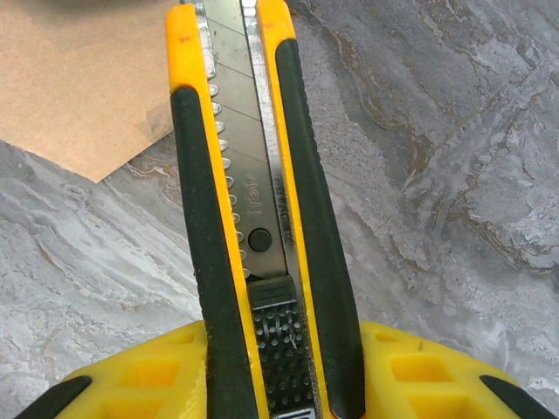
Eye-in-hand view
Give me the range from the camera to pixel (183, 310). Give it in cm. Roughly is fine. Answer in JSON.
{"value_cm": 22}
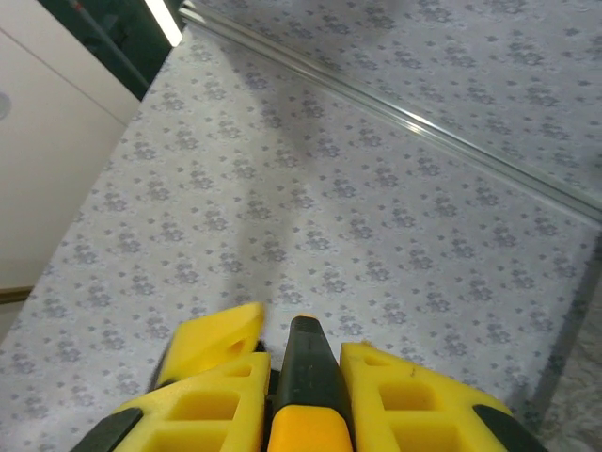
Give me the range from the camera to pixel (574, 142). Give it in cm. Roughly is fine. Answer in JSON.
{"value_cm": 58}
